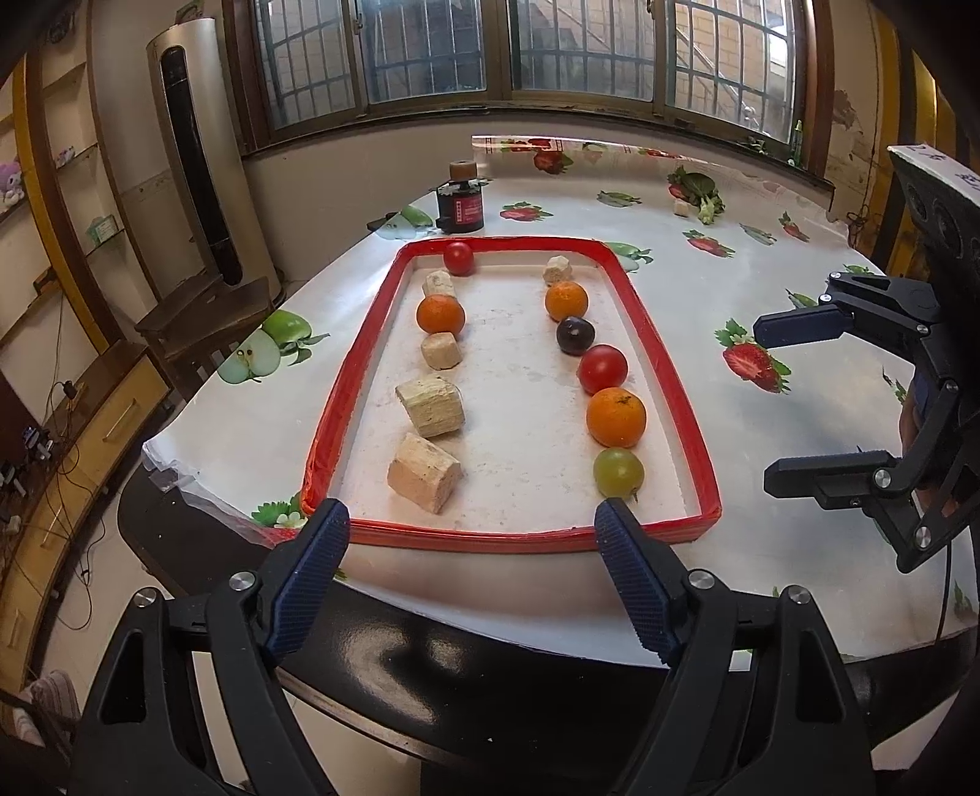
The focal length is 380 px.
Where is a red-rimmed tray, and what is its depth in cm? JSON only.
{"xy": [356, 368], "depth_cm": 24.0}
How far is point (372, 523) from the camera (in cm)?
15.4
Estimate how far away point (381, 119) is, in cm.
124.5
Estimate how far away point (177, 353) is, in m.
0.85
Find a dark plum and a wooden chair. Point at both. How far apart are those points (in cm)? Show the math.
Dark plum: at (574, 335), depth ≈ 25.3 cm
Wooden chair: at (203, 313), depth ≈ 99.3 cm
Difference across the image ≈ 98.7 cm
Depth difference = 99.3 − 25.3 = 74.0 cm
Total distance = √(difference across the image² + depth difference²) = √(98.7² + 74.0²) = 123.4 cm
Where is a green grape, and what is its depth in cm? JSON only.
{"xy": [619, 472], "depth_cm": 17.4}
